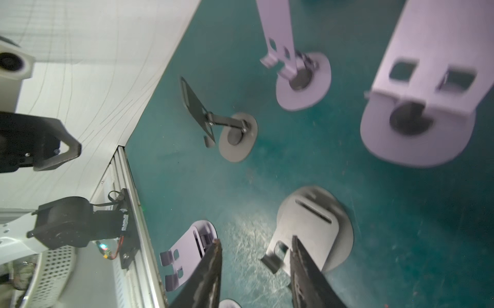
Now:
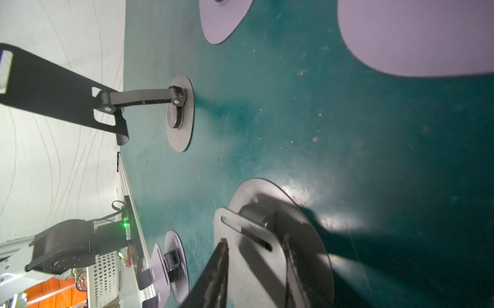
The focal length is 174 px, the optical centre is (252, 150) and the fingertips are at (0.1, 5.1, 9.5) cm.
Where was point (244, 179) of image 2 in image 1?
[299, 186]
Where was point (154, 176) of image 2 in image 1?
[186, 175]
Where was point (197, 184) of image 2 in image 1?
[247, 185]
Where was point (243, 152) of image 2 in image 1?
[297, 171]
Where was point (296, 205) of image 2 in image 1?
[340, 204]
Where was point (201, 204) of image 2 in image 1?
[250, 200]
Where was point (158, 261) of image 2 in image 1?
[192, 240]
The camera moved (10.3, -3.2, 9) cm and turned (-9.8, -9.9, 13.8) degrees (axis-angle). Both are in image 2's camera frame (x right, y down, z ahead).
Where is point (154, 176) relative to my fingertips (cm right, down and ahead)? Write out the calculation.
Same point in image 1: (186, 175)
Lens distortion: small
With the camera's turn undone = (186, 175) rotated by (9.8, 9.9, -13.8) degrees = (223, 155)
Shift in x = 223 - 154 = 69 px
Pixels from centre = 223 - 252 = -29 px
Depth = (focal length * move right - pixels from centre * move ahead) / shift = (174 * 10.3 - (-29) * 9) / 69 = (1792.2 - (-261)) / 69 = 2053.2 / 69 = 29.8 cm
Right of the camera: about -17.0 cm
Down from the camera: about 4.2 cm
From the fingertips = (right, down, depth) - fingertips = (-17.0, 4.2, 29.8) - (0.1, 5.1, 9.5) = (-17.1, -0.9, 20.3) cm
Would closing now pinch that exact spot? no
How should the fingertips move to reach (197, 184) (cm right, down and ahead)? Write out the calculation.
Same point in image 1: (247, 185)
Lens distortion: small
With the camera's turn undone = (247, 185) rotated by (9.8, 9.9, -13.8) degrees = (282, 152)
Shift in x = 282 - 197 = 85 px
Pixels from centre = 282 - 252 = 30 px
Depth = (focal length * move right - pixels from centre * move ahead) / shift = (174 * 10.3 - 30 * 9) / 85 = (1792.2 - 270) / 85 = 1522.2 / 85 = 17.9 cm
Right of the camera: about -5.7 cm
Down from the camera: about 3.3 cm
From the fingertips = (right, down, depth) - fingertips = (-5.7, 3.3, 17.9) - (0.1, 5.1, 9.5) = (-5.8, -1.8, 8.4) cm
Would closing now pinch that exact spot? no
